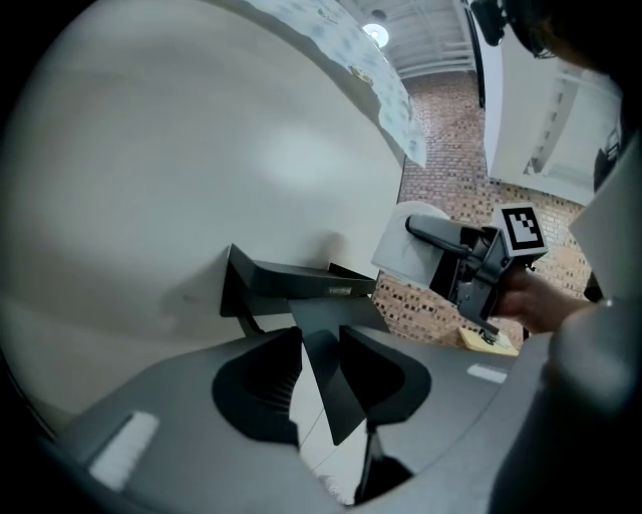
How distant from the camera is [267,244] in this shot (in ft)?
0.66

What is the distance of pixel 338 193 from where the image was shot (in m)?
0.27

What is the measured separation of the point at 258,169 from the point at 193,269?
0.475ft

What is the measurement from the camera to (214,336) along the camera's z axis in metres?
0.17

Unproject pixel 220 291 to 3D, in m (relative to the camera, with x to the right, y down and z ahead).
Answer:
(-0.130, 0.047, 0.170)

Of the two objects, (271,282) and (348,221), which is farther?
(348,221)

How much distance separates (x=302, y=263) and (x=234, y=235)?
0.12 m

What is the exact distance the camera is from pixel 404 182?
209.6cm

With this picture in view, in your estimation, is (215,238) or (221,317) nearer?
(215,238)

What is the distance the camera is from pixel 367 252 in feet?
1.22

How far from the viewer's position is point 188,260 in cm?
13.9

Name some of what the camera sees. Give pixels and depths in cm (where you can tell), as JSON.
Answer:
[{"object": "roll", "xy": [407, 236], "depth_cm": 17.3}, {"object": "black holder", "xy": [301, 281]}]

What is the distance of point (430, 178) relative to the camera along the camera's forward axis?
71.50 inches

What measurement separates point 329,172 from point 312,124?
0.08 m

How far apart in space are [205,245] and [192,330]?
11.7cm

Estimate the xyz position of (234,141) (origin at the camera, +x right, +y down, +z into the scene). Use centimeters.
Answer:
(-10.3, -13.4, 13.9)

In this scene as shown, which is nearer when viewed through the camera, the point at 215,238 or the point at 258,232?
the point at 215,238

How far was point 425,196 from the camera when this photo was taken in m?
1.84
